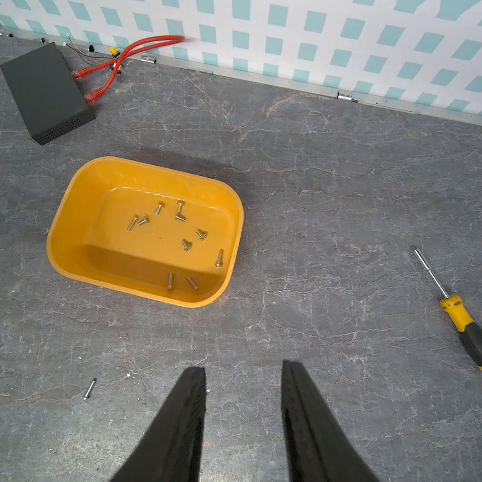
what depth is the yellow-and-black screwdriver at
(Unit: centimetres) A rough figure will do. Don't use digits.
thirty-six centimetres
How big is the sideways gap from the hand to the yellow-and-black screwdriver, and which way, in centimetres? A rough figure will do. Don't use digits.
right thirty-one centimetres
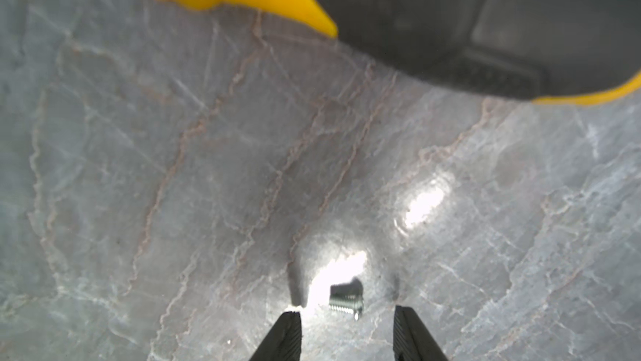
what depth is the screw at (341, 303) at
(Unit: centimetres) A rough figure will do. Don't use digits.
ten centimetres
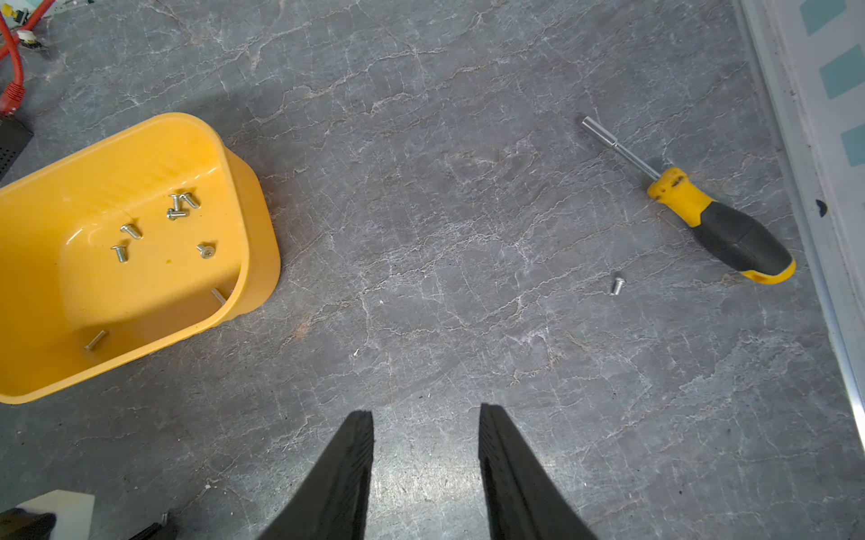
what depth is the yellow-and-black screwdriver at
(Unit: centimetres) A rough figure will do. Don't use digits.
twenty-two centimetres
